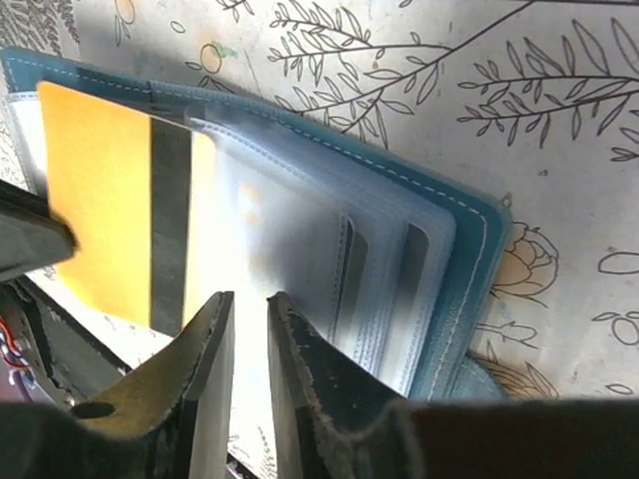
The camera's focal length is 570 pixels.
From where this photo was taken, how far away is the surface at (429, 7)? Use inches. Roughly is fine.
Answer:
4 inches
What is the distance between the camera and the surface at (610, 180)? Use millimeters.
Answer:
102 millimeters
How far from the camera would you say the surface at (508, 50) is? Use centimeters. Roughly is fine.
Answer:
10 centimeters
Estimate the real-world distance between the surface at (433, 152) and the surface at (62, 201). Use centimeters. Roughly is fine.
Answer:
12 centimeters
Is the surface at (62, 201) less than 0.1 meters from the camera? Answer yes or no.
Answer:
no
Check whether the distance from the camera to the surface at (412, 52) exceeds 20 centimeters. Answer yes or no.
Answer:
no
